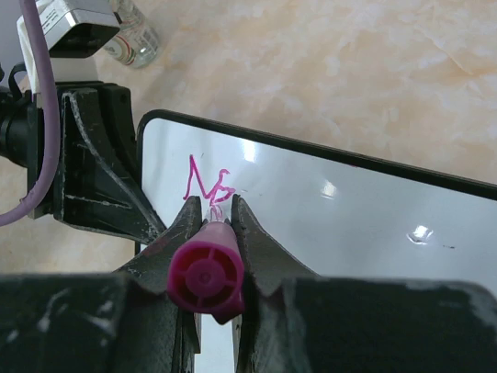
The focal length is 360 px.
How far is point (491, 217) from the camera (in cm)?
14.3
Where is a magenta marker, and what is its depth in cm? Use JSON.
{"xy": [206, 271], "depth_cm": 7.2}
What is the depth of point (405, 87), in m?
0.325
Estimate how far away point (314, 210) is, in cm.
18.7
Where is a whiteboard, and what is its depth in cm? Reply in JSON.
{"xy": [355, 221], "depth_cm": 17.6}
